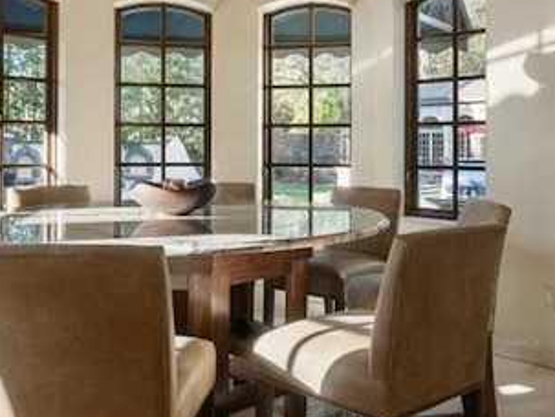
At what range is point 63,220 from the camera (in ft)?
8.41

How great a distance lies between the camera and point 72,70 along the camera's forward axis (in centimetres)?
409

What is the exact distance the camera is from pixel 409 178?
13.5 ft

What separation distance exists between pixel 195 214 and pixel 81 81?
185cm

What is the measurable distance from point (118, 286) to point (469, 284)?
0.95 m

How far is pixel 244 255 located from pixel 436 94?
235 cm

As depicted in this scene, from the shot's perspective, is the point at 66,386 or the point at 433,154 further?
the point at 433,154

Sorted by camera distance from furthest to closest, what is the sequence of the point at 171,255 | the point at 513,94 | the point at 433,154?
the point at 433,154 → the point at 513,94 → the point at 171,255

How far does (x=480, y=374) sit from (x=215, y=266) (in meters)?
0.87

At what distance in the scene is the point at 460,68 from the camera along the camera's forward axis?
3.81 meters

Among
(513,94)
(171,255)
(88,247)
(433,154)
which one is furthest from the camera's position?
(433,154)

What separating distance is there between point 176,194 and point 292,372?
99cm

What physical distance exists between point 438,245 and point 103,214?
156 centimetres

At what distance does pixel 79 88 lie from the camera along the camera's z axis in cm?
412

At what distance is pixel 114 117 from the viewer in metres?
4.27

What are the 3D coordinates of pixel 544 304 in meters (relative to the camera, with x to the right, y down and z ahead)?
(1.41, 0.50, 3.39)

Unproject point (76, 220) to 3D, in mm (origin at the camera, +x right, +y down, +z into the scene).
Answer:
(-771, 39, 2561)

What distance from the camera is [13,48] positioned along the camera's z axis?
13.3 feet

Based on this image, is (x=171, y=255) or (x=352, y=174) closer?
(x=171, y=255)

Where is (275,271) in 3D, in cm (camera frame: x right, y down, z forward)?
(0, 21, 225)

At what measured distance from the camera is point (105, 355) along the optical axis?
5.00 ft

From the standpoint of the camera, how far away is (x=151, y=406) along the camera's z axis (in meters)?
1.57

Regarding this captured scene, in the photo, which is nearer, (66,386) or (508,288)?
(66,386)
